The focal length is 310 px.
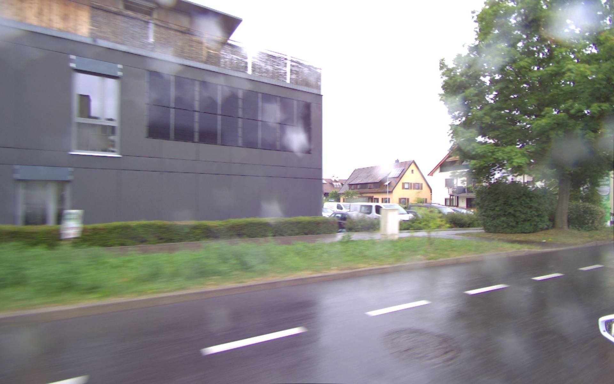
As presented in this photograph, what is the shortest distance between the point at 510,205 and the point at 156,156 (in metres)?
14.0

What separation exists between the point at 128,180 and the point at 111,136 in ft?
5.80

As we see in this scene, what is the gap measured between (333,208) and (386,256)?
1024 inches

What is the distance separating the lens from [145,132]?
11.2 meters

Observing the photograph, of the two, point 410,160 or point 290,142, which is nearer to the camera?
point 290,142

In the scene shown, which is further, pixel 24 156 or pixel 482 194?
pixel 482 194

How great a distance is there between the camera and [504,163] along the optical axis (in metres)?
10.9

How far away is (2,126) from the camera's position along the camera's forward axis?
920cm

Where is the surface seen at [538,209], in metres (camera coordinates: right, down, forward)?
(9.20, 0.60, 12.68)

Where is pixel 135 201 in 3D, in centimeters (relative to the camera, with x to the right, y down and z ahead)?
(-609, 23, 1099)

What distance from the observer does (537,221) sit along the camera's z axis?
12.8m

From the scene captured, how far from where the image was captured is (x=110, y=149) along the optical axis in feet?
35.9

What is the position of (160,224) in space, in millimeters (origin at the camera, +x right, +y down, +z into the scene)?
(-4844, 941, 10215)

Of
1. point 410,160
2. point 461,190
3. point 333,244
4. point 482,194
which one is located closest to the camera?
point 333,244

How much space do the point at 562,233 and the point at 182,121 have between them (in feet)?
49.1

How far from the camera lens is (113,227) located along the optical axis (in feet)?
31.4

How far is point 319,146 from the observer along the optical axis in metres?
15.0

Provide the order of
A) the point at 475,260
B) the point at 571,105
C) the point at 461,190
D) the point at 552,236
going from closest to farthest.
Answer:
the point at 475,260
the point at 571,105
the point at 552,236
the point at 461,190

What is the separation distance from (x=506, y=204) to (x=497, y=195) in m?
0.47

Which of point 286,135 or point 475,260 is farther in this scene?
point 286,135

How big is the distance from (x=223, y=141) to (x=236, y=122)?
0.97 m

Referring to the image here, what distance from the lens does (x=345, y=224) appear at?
615 inches

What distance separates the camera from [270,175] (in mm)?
13741
